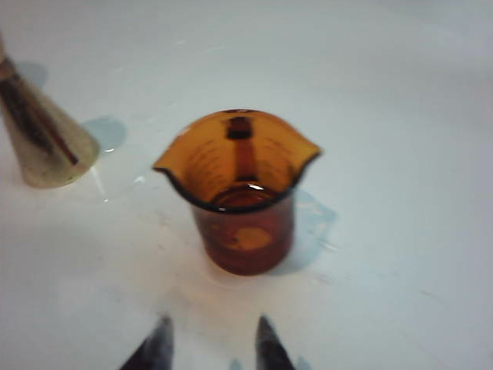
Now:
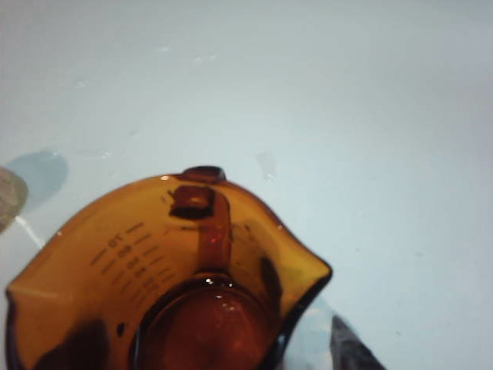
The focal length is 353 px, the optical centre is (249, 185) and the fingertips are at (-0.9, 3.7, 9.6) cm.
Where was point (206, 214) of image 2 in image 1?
[245, 135]
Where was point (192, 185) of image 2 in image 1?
[237, 116]
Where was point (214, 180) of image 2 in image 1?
[250, 113]
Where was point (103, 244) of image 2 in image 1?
[195, 149]
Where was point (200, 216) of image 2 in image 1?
[242, 136]
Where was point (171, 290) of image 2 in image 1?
[222, 191]
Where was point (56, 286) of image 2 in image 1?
[177, 167]
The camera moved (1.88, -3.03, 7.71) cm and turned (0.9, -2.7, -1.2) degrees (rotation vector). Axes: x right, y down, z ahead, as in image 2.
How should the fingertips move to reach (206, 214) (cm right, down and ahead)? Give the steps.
In image 1: (245, 135)
Lens distortion: small
Without the rotation = (245, 135) rotated by (-0.9, 2.7, 1.2) degrees = (263, 141)
Disparity in y = 141 − 214 = -73 px
Pixels from centre = 141 − 185 = -44 px
Depth = (focal length × move down − pixels from centre × move ahead) / disparity = (353 × (-3.03) − (-44) × 7.71) / (-73) = (-1069.59 − (-339.24)) / (-73) = -730.35 / (-73) = 10.0 cm
Right of the camera = (x − centre x) × depth / focal length = (206 − 249) × 10.0 / 353 = -1.2 cm
Down from the camera = (y − centre y) × depth / focal length = (214 − 185) × 10.0 / 353 = 0.8 cm
Offset = (right, down, depth) − fingertips = (-1.2, 0.8, 10.0) − (-0.9, 3.7, 9.6) = (-0.3, -2.9, 0.4) cm
Between the fingers? no
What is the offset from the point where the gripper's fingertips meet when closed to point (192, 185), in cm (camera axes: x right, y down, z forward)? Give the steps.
In image 1: (237, 116)
Lens distortion: small
Without the rotation = (237, 116) rotated by (-0.9, 2.7, 1.2) degrees = (255, 122)
Disparity in x = 255 − 192 = 63 px
Pixels from centre = 255 − 249 = 6 px
Depth = (focal length × move right − pixels from centre × move ahead) / disparity = (353 × 1.88 − 6 × 7.71) / 63 = (663.64 − 46.26) / 63 = 617.38 / 63 = 9.8 cm
Right of the camera = (x − centre x) × depth / focal length = (192 − 249) × 9.8 / 353 = -1.6 cm
Down from the camera = (y − centre y) × depth / focal length = (185 − 185) × 9.8 / 353 = 0.0 cm
Offset = (right, down, depth) − fingertips = (-1.6, 0.0, 9.8) − (-0.9, 3.7, 9.6) = (-0.7, -3.7, 0.2) cm
Between the fingers? no
